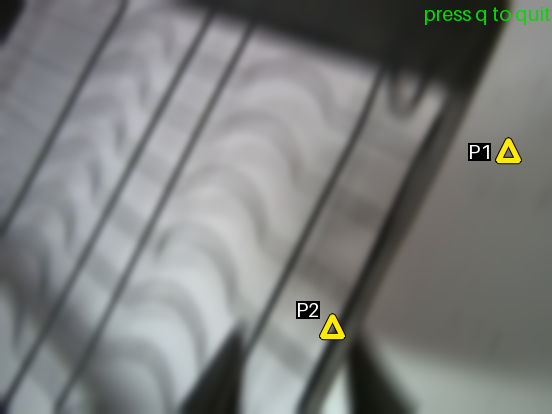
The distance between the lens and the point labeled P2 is 125 mm.
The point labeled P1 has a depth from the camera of 110 mm.
